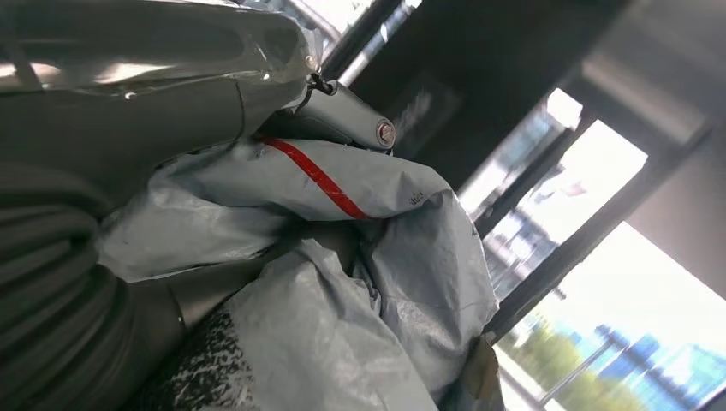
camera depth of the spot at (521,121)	25.2 centimetres
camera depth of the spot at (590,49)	23.9 centimetres
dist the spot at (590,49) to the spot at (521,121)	6.1 centimetres
